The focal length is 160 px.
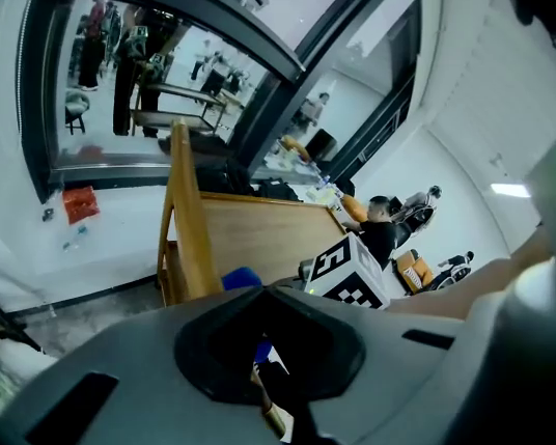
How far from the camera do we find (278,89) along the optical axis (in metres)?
0.60

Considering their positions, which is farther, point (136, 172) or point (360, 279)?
point (136, 172)

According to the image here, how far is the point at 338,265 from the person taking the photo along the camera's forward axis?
0.14m

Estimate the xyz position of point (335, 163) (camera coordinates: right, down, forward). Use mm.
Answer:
(810, -809, 2045)

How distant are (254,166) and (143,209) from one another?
1.894 feet

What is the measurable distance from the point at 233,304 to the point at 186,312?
0.03 m

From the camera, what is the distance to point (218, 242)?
0.957 feet

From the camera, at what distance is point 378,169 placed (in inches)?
102.30

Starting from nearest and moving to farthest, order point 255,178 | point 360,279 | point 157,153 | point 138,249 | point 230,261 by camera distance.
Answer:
1. point 360,279
2. point 230,261
3. point 138,249
4. point 157,153
5. point 255,178

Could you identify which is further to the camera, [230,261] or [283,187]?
[283,187]

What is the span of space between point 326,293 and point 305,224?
16.14 inches

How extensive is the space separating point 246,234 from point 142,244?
1.216ft

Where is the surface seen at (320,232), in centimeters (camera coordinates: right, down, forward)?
(15.4, 3.9, 57.2)

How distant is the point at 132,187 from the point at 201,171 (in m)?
0.30

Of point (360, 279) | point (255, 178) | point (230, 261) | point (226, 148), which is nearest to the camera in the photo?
point (360, 279)

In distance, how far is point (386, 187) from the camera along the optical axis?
2.68 metres

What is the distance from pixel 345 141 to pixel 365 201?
1.44 metres

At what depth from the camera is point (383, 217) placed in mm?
1250

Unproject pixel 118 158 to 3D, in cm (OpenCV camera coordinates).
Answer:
(-67.9, -27.1, 44.3)

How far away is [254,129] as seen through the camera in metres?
0.72

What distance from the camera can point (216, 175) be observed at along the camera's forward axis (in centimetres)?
62.1

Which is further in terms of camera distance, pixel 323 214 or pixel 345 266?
pixel 323 214

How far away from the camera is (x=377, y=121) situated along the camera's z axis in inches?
64.83
